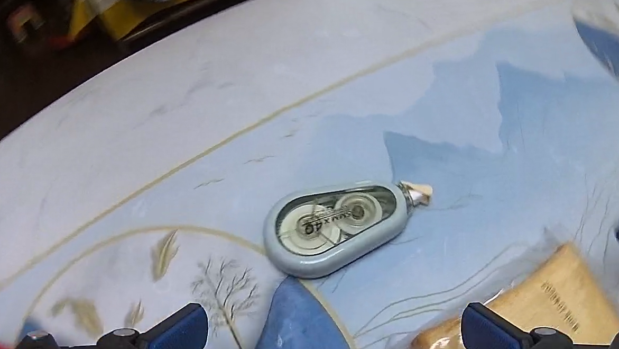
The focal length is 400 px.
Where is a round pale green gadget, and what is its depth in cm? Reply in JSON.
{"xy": [317, 230], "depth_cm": 21.4}
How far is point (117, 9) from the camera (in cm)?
131.2
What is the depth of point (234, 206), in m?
0.24
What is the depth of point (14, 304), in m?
0.21
